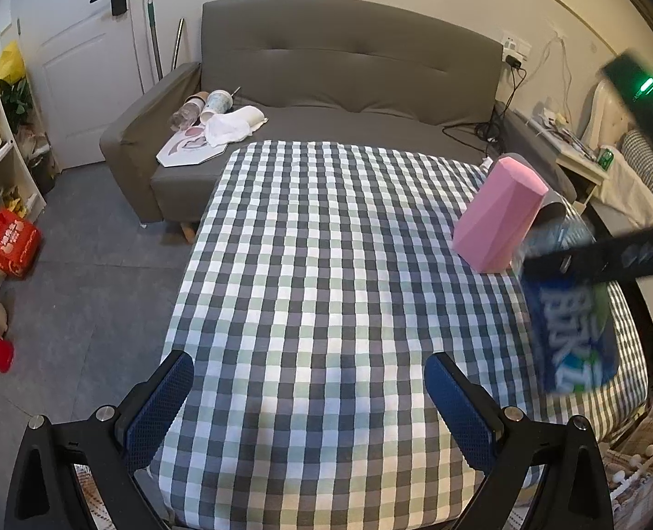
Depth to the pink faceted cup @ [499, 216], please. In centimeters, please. 19.8 centimeters
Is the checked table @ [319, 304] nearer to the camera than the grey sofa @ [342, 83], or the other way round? the checked table
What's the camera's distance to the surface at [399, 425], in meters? 0.149 meters
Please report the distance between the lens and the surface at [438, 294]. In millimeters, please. 215 millimeters
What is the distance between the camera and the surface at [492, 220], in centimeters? 20.4 centimeters
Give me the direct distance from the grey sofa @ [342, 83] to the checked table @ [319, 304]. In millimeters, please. 953 millimeters
